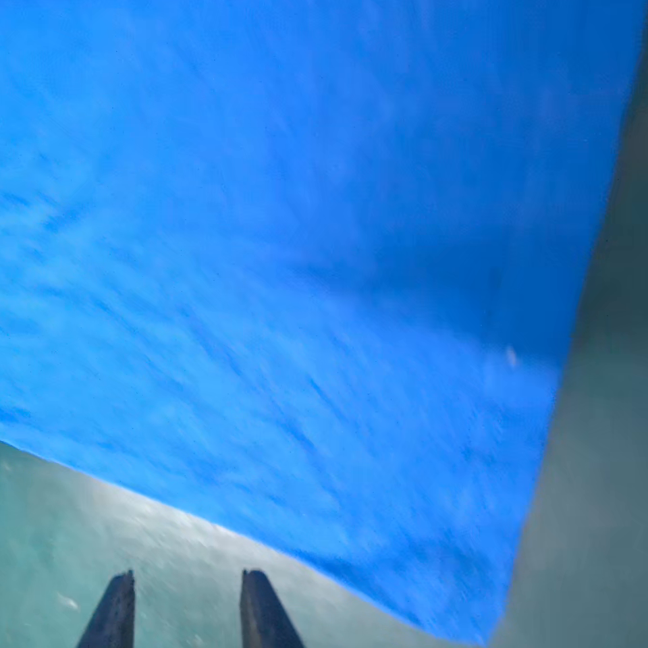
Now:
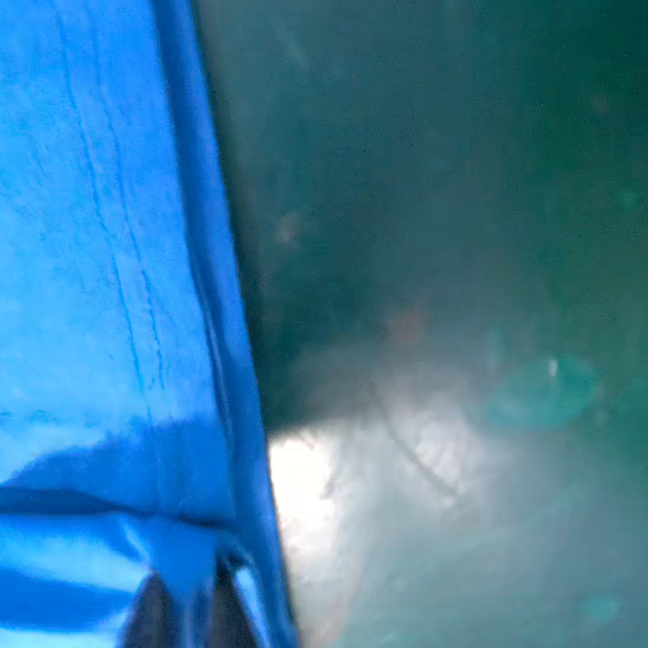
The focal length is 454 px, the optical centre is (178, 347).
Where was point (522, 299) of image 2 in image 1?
out of view
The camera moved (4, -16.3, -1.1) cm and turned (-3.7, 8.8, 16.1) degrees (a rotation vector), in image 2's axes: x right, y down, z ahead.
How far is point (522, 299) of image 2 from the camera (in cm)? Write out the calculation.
In image 1: out of view, so can't triangulate
Estimated depth ≈ 8.5 cm
